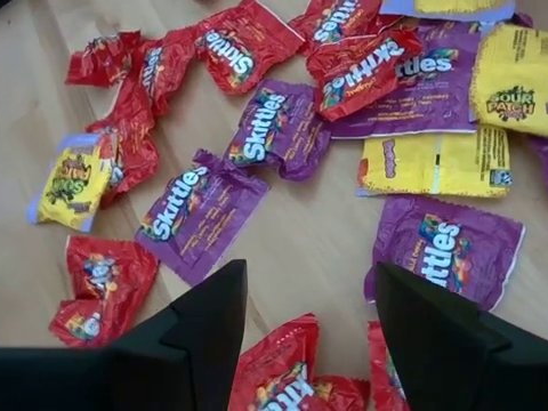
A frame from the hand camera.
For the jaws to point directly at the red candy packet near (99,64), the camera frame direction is up.
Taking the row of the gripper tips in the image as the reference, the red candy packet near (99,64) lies above it.
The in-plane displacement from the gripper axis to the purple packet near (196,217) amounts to 6.4 cm left and 3.8 cm down.
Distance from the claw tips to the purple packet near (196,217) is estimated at 15.3 cm.
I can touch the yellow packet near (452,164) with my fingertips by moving 8.9 cm right, 0.4 cm up and 11.0 cm forward.
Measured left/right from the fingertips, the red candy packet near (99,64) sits 16.2 cm left.
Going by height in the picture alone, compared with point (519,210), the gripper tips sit lower.
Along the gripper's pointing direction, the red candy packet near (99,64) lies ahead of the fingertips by 24.1 cm.
